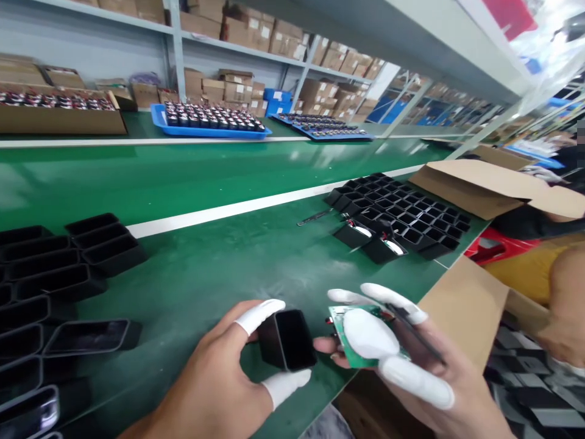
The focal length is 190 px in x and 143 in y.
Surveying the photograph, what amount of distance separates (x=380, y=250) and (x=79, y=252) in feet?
1.60

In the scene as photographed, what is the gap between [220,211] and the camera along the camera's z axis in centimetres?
38.3

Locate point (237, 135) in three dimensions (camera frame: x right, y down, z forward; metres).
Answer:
(-0.212, -0.424, 0.700)

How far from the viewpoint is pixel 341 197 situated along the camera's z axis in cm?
49.1

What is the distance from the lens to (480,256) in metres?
1.86

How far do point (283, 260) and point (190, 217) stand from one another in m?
0.20

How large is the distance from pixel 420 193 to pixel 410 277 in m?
0.37

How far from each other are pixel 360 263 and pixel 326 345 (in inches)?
10.09

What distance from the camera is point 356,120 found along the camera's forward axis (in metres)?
4.56

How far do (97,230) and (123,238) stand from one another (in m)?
0.03

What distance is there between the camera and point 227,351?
0.457 feet

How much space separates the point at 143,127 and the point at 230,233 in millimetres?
662

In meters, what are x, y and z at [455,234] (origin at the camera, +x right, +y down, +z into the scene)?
(0.360, 0.044, 0.494)

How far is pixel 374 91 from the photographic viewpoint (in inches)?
163.60

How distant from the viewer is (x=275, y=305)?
0.624ft

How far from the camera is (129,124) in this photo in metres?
0.57

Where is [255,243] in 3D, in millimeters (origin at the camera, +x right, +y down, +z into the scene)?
(-69, 59, 350)

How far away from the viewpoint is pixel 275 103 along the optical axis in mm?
2954
